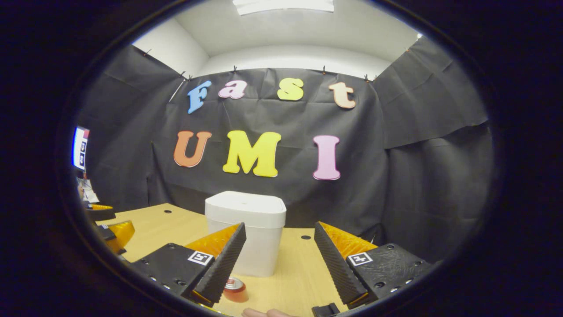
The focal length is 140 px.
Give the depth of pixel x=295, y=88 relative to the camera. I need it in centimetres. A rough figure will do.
93 centimetres from the camera.
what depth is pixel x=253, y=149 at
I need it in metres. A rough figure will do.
Pixel x=253, y=149 sits about 0.85 metres away.
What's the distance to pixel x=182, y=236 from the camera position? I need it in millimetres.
The depth is 436 millimetres.
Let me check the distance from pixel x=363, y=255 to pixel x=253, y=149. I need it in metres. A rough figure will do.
Somewhere around 0.84 metres.
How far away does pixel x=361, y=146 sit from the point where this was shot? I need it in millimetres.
824 millimetres or so.
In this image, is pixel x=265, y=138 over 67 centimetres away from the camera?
Yes.
